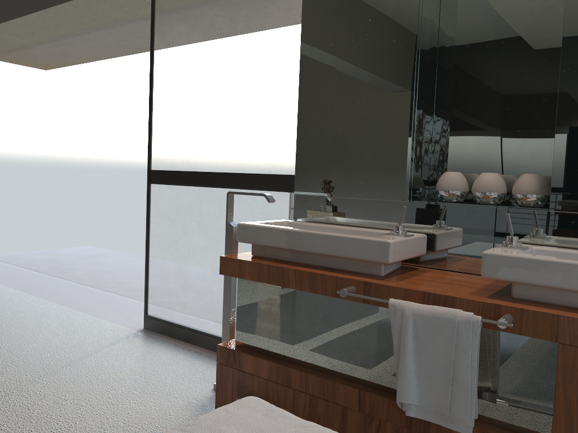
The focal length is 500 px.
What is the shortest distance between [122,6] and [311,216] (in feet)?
8.12

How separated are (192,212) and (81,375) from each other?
3.15 m

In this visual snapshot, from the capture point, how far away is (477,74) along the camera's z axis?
220cm

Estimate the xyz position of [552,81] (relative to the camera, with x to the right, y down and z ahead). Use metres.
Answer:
(1.07, -0.53, 2.03)

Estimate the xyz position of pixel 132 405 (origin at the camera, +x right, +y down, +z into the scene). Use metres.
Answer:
(-0.72, 0.88, 2.29)

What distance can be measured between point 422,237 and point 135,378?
1632 mm

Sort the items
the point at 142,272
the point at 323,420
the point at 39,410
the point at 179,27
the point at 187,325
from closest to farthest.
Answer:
the point at 323,420 < the point at 39,410 < the point at 142,272 < the point at 187,325 < the point at 179,27

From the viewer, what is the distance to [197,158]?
5679mm

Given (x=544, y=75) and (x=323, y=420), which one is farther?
(x=544, y=75)

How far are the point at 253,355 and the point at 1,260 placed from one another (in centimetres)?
471

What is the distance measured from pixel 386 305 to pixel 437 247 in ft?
1.62

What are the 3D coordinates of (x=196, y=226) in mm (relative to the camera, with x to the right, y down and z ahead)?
(-1041, 174, 5644)

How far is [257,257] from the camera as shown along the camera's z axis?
2218 millimetres

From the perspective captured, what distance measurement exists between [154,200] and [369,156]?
417cm

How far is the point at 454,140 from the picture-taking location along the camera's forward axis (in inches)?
89.4

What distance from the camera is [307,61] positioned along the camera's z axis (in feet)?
8.09

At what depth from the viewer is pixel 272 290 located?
2.10m

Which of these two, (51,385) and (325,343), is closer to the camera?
(325,343)

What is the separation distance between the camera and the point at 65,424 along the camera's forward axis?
2.08m

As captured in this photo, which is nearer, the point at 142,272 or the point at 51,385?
the point at 51,385

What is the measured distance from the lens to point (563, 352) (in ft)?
4.66

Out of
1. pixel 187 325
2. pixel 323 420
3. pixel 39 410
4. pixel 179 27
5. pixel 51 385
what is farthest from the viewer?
pixel 179 27

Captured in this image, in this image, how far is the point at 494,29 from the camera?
84.8 inches
